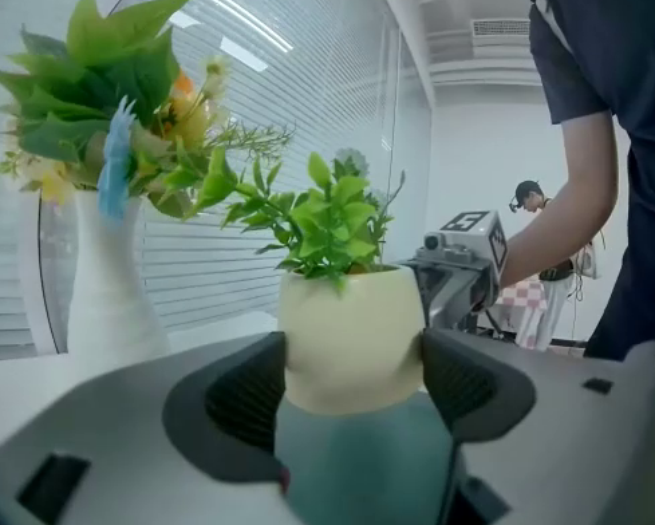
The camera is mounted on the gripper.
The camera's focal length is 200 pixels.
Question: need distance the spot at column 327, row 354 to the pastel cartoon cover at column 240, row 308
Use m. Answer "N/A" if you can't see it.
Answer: N/A

